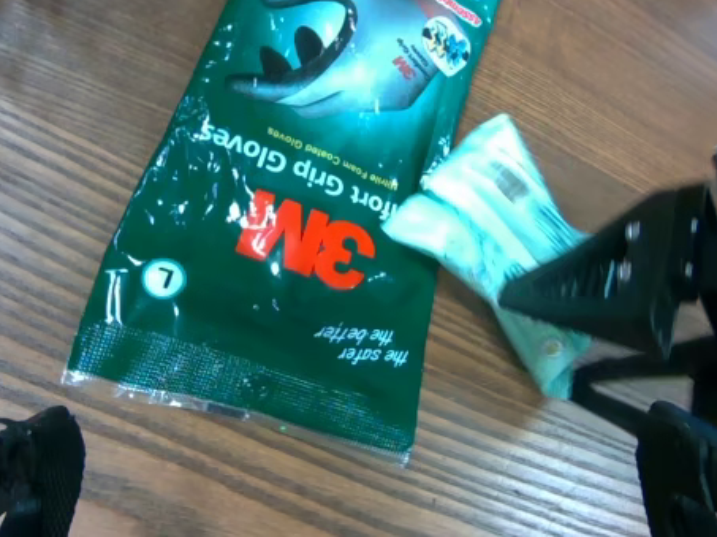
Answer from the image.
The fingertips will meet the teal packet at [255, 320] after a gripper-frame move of 5 cm to the left, 4 cm down and 10 cm forward.
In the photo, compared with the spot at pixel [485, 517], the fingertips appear higher.
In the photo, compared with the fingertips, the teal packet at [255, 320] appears higher.
